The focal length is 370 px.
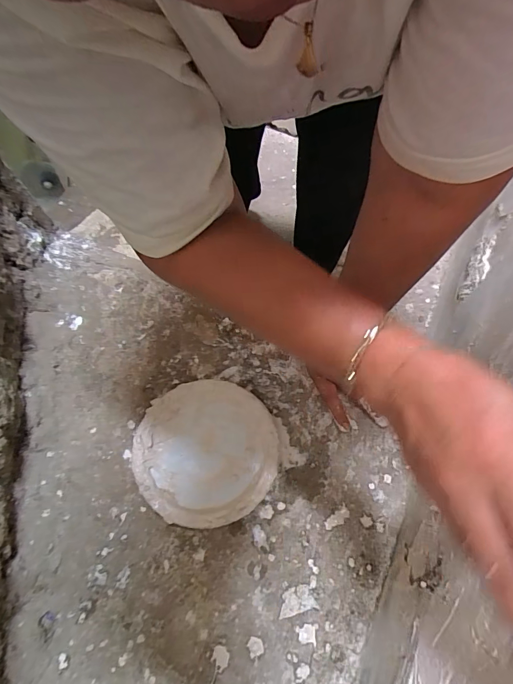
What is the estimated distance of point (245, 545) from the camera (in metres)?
0.424

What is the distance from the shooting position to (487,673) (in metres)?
0.219

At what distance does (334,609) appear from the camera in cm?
39.3

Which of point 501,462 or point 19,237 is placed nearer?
point 501,462

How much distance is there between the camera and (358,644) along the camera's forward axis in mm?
378

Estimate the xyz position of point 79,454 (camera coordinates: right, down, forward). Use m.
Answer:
(-0.221, 0.141, 0.461)

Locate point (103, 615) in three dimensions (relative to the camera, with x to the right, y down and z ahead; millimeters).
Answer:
(-161, 288, 388)

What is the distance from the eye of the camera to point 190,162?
0.801ft

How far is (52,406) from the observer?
0.478m

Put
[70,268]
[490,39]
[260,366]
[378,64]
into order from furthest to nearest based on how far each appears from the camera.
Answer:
[70,268]
[260,366]
[378,64]
[490,39]

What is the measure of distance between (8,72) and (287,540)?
46.9 centimetres

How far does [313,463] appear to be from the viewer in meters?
0.471

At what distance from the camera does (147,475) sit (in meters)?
0.443

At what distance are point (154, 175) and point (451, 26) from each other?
17.8 cm

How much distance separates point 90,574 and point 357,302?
40.5 centimetres

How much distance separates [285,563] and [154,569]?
0.146 metres

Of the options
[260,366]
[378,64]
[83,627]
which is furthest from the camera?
[260,366]

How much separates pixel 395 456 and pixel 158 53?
0.465 m

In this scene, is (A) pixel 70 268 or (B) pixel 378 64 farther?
(A) pixel 70 268

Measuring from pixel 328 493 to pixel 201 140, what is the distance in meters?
0.402

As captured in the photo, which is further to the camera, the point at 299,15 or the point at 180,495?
the point at 180,495

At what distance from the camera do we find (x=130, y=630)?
1.253 ft

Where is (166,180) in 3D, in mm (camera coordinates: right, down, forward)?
(-59, -107, 245)
